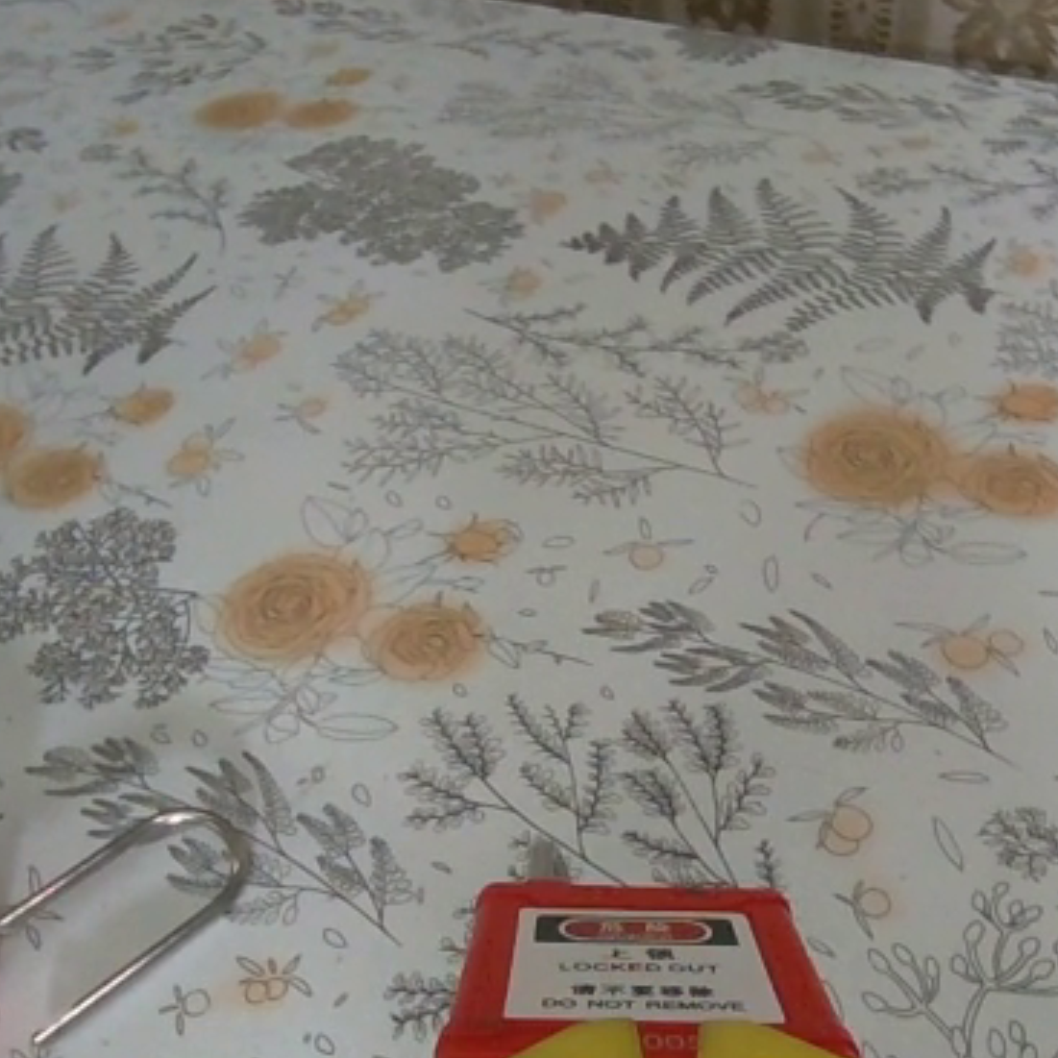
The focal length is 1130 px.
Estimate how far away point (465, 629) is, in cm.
30.0
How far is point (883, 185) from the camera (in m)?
0.44
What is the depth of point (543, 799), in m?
0.26
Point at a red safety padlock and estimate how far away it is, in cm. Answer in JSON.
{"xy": [647, 967], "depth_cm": 11.7}
